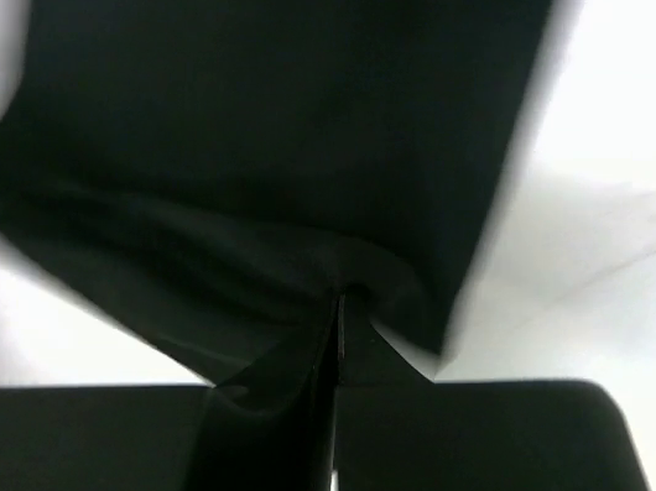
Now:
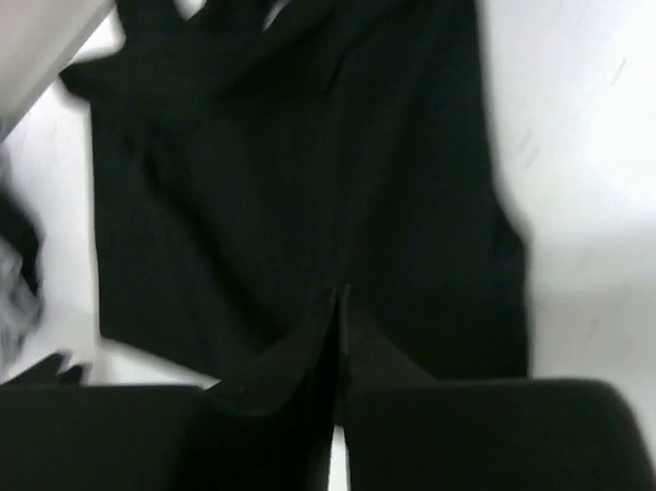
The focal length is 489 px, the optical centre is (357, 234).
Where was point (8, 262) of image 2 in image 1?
out of view
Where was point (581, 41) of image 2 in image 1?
out of view
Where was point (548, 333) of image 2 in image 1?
out of view
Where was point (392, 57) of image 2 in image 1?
out of view
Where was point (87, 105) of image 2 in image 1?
out of view
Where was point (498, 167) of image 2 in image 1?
out of view
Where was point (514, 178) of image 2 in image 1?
out of view
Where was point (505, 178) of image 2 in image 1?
out of view
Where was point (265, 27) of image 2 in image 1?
out of view
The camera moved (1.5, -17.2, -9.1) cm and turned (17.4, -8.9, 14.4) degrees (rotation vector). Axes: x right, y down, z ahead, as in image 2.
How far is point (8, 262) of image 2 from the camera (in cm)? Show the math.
In image 1: out of view, so can't triangulate
Estimated depth ~ 52.8 cm
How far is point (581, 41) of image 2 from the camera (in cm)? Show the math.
In image 1: out of view, so can't triangulate
Estimated depth ~ 19.9 cm
